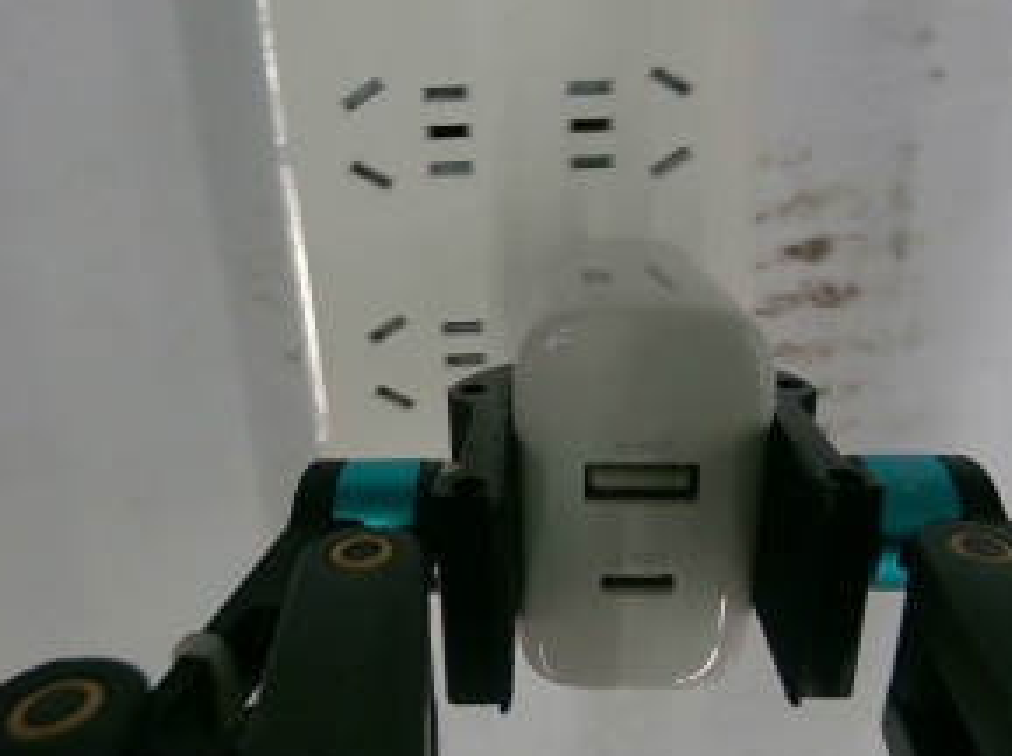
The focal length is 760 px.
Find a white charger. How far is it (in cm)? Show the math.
Position in the image: (646, 376)
Opposite edges: (520, 462), (761, 462)
Apparent size = 761 - 520 = 241 px
Physical size ≈ 2.9 cm
Depth = focal length × physical size / apparent size = 760 × 2.9 / 241 = 9.1 cm
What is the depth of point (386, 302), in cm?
14.1
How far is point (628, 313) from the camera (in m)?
0.086
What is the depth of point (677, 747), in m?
0.212
